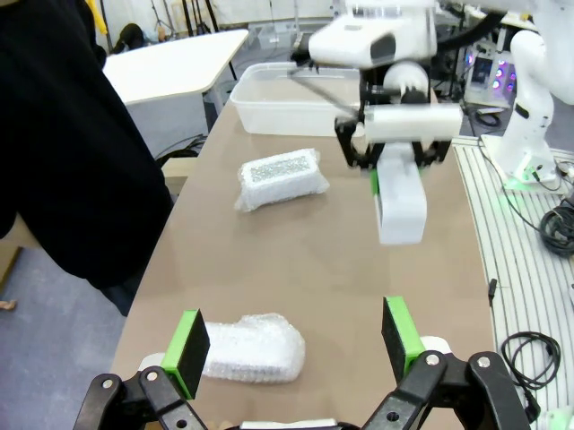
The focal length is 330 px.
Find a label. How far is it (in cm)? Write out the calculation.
Pixel: (280, 177)
Opposite edges: (240, 188), (319, 168)
Size in the image = sqrt((319 - 240)**2 + (188 - 168)**2) = 81 px
Actual size ~ 15.0 cm
Depth = focal length * actual size / size in the image = 330 * 15.0 / 81 = 61.1 cm
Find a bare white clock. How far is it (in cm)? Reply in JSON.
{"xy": [401, 202], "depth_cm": 32.5}
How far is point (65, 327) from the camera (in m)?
1.470
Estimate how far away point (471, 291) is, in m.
0.471
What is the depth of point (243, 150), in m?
0.736
